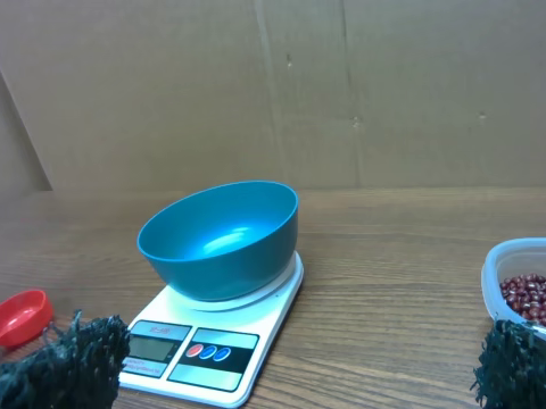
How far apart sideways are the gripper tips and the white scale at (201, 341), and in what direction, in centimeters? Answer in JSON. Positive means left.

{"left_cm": 10.0}

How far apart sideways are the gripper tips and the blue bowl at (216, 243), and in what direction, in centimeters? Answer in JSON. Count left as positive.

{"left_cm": 11.6}

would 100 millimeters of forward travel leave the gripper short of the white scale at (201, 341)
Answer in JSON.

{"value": true}

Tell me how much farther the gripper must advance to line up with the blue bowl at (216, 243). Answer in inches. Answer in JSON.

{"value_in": 12.6}

